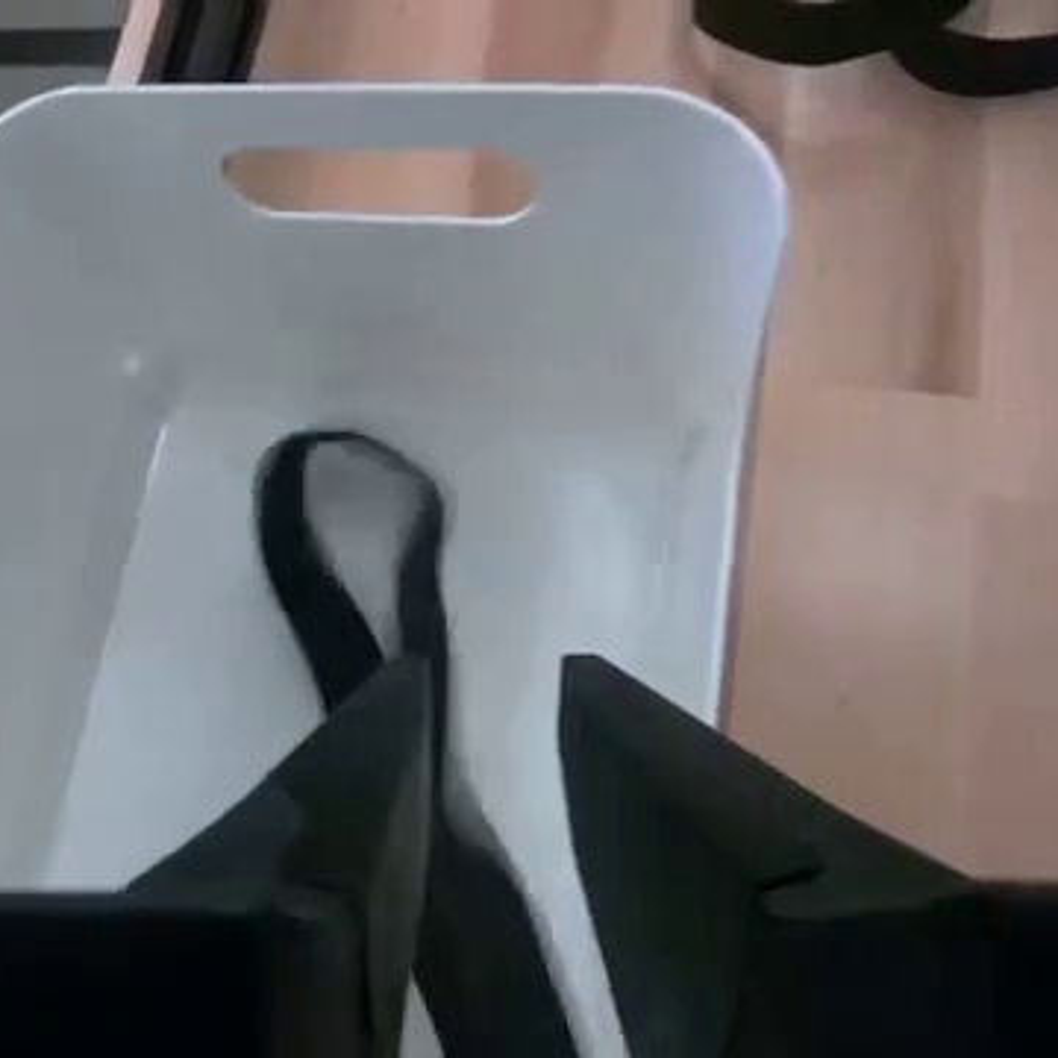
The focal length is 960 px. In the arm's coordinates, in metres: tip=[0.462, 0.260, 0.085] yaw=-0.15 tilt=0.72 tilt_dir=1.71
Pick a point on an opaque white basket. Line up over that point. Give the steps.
Opaque white basket: at (4, 592)
Spot straight below the gripper: (577, 772)
Gap right in the image ≈ -0.105 m
Gap up in the image ≈ 0.034 m
Image right, in the arm's axes = (cos(yaw), sin(yaw)) = (cos(-0.15), sin(-0.15)) = (0.989, -0.149)
Image up, in the arm's axes = (-sin(yaw), cos(yaw)) = (0.149, 0.989)
Move = gap right × image right + gap up × image up = -0.105 × (0.989, -0.149) + 0.034 × (0.149, 0.989) = (-0.099, 0.049) m
New position = tip + move = (0.462, 0.260) + (-0.099, 0.049) = (0.363, 0.309) m
Distance to move = √((-0.099)² + 0.049²) = 0.110 m
Lined up before the move (within 0.02 m)? 0.110 ≥ 0.02, so no
